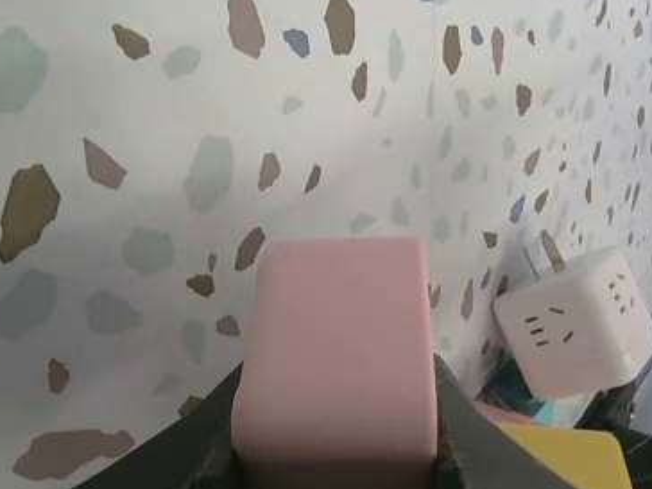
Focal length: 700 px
From the viewpoint of this photo, the spot at (396, 283) is 0.110 m away.
Checking the spot at (63, 36) against the spot at (176, 280), the farther from the camera turns out to be the spot at (176, 280).
Relative to the camera, the spot at (300, 446) sits at a depth of 0.093 m.
The spot at (484, 292) appears at a camera distance of 0.341 m.
The spot at (180, 287) has a depth from the camera of 0.186 m.
In this image, the depth of the spot at (18, 65) is roughly 0.141 m.
The 3D distance between the spot at (180, 287) and the spot at (396, 283) comes to 0.090 m.
